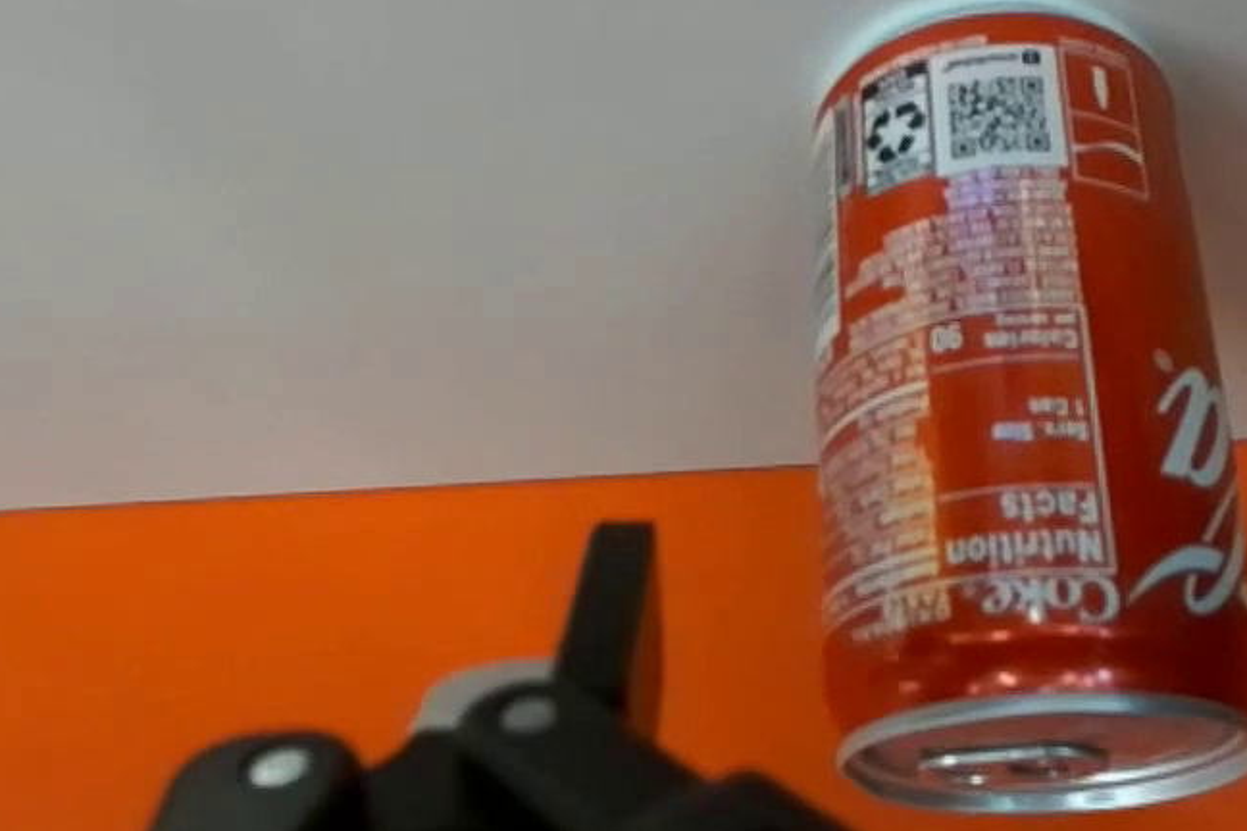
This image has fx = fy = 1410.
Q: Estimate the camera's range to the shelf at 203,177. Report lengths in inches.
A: Approximately 10 inches.
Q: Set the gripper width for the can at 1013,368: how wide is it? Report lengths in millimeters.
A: Best guess: 56 millimeters.
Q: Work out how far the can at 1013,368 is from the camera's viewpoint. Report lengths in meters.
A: 0.18 meters, roughly.
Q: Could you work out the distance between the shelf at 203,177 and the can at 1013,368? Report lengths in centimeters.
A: About 16 centimeters, straight-line.
